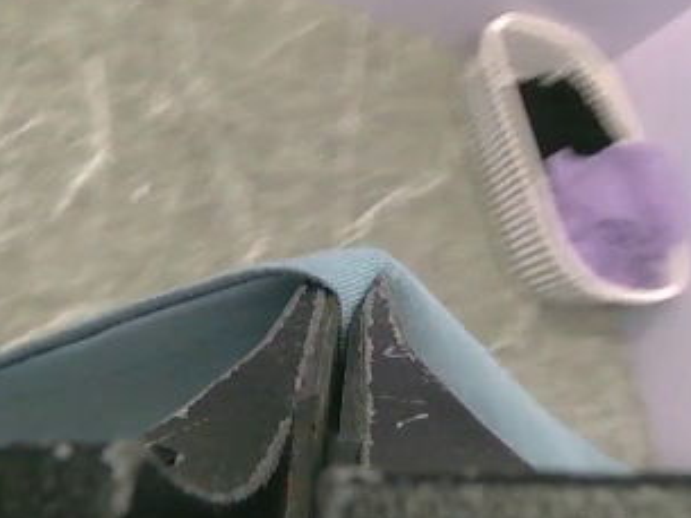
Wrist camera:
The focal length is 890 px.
- Which of the spot at (300, 179) and the spot at (12, 21) is at the front, depth-wise?
[a] the spot at (300, 179) [b] the spot at (12, 21)
- [b] the spot at (12, 21)
- Distance of the spot at (399, 344) from the lens?
[a] 11.1 cm [b] 5.7 cm
- [a] 11.1 cm
- Camera distance of the spot at (73, 209)?
[a] 28.0 cm [b] 18.1 cm [c] 67.1 cm [d] 43.3 cm
- [c] 67.1 cm
